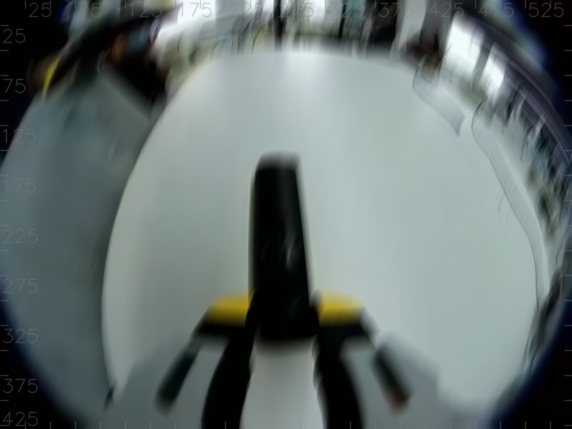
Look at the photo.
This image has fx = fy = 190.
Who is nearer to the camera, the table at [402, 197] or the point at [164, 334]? The point at [164, 334].
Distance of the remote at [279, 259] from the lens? Around 122 millimeters.
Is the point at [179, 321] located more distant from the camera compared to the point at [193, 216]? No.
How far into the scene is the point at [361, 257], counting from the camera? Around 138 millimeters.
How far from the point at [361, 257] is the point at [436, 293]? Around 88 millimeters.
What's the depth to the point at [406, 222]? Around 151 millimeters.
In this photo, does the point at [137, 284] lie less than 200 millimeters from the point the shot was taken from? Yes.
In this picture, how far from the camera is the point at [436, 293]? Around 117 millimeters.
